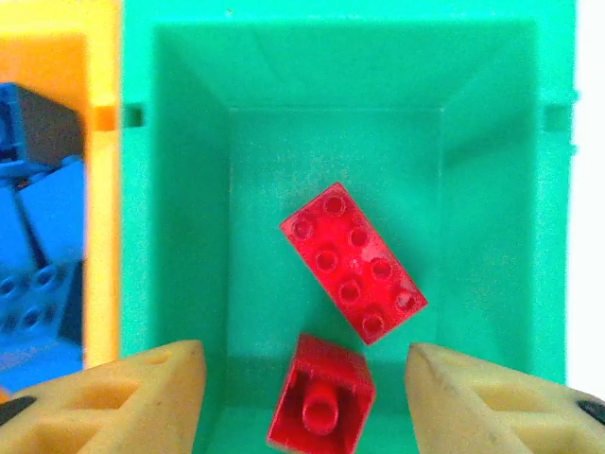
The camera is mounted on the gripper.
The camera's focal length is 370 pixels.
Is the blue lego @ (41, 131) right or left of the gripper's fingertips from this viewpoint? left
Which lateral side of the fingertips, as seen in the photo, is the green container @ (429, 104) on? right
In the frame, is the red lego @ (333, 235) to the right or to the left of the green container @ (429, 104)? left
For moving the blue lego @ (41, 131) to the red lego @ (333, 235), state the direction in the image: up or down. down
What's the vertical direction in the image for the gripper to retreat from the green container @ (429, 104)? down
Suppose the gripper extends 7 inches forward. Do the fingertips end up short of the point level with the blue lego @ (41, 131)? no
